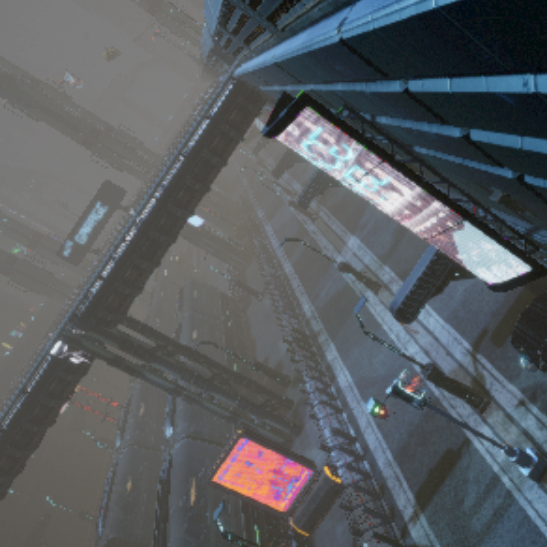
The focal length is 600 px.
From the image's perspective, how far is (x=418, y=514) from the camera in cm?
1962

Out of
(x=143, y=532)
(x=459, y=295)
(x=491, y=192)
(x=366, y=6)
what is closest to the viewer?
(x=366, y=6)

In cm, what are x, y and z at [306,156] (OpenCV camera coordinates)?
(276, -912, 4554)

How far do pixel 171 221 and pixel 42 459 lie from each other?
45.8m

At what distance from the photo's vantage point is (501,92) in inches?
174

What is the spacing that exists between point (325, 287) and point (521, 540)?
23.2 meters

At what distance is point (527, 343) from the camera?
1652 centimetres

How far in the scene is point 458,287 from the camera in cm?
2414

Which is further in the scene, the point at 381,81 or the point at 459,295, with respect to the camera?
the point at 459,295

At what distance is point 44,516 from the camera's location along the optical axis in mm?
51543

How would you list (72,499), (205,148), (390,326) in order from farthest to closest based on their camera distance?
1. (72,499)
2. (390,326)
3. (205,148)

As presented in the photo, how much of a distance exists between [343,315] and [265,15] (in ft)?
78.1

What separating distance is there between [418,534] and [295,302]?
23.2 meters

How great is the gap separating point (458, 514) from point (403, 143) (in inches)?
482

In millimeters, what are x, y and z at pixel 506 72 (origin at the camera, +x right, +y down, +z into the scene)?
(1803, -1552, 4293)

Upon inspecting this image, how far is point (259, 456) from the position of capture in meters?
31.5

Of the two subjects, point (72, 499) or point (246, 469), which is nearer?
point (246, 469)

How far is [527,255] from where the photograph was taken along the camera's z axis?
12227 millimetres

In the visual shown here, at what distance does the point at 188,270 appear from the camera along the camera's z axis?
80489 mm

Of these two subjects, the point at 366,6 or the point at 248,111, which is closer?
the point at 366,6

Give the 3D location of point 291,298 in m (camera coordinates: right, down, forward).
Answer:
(1.53, 1.61, 42.25)

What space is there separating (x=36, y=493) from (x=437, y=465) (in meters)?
48.5

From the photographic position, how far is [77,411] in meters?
68.9
